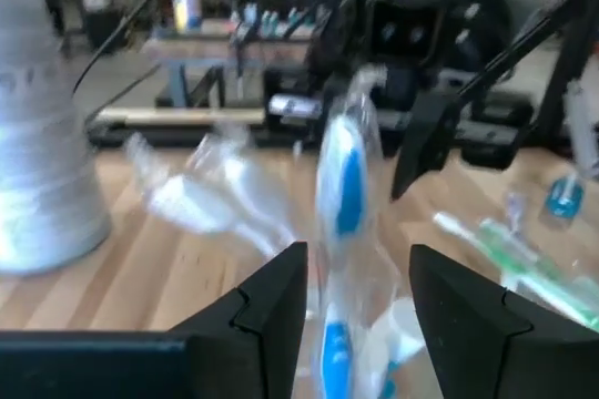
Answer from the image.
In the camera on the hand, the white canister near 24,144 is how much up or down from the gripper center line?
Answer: 0.7 cm up
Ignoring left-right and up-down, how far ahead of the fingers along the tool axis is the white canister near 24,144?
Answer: 15.8 cm
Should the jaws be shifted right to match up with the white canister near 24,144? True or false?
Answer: false
